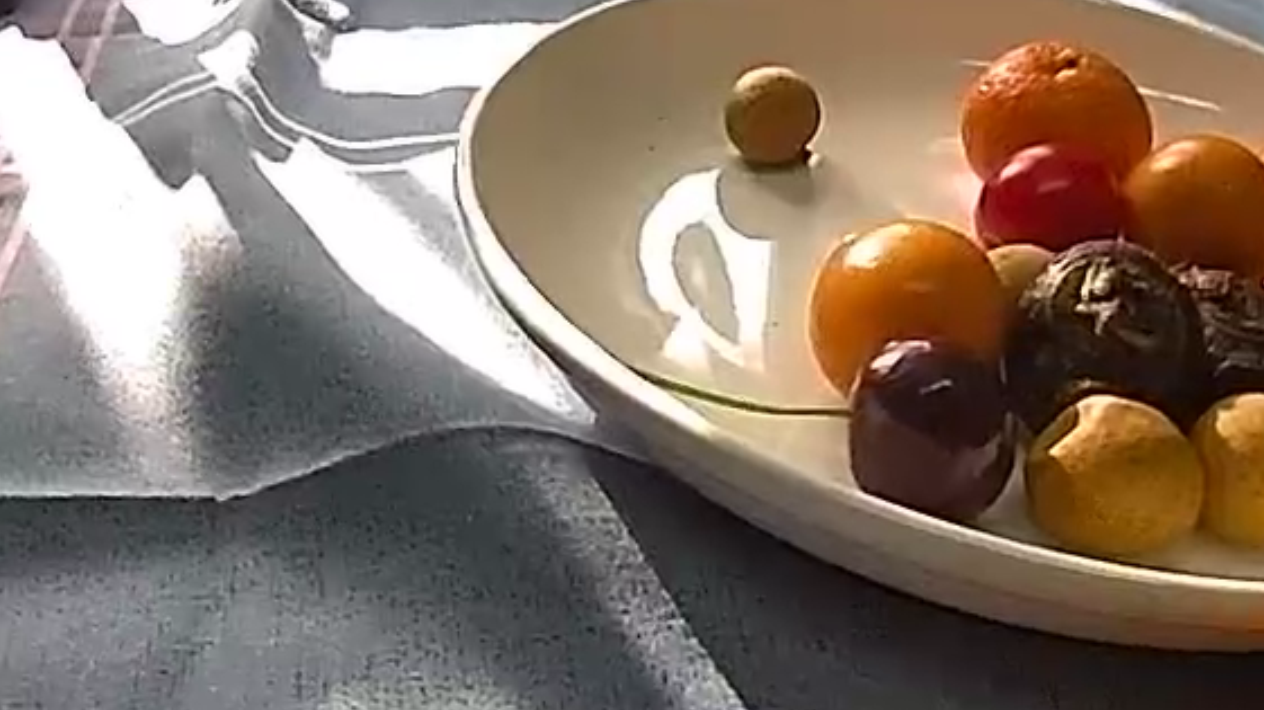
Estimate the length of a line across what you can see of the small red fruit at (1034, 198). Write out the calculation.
Real size ≈ 3.0 cm
Opposite edges: (978, 198), (1120, 198)
Apparent size = 1120 − 978 = 142 px
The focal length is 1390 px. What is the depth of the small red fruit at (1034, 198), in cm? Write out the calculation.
Depth = focal length × real size ÷ apparent size = 1390 × 3.0 ÷ 142 = 29.4 cm
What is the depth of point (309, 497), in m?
0.222
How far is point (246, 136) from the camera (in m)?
0.298
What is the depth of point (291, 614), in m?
0.207
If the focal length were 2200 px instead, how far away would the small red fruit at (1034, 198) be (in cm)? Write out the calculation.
Depth = focal length × real size ÷ apparent size = 2200 × 3.0 ÷ 142 = 46.5 cm
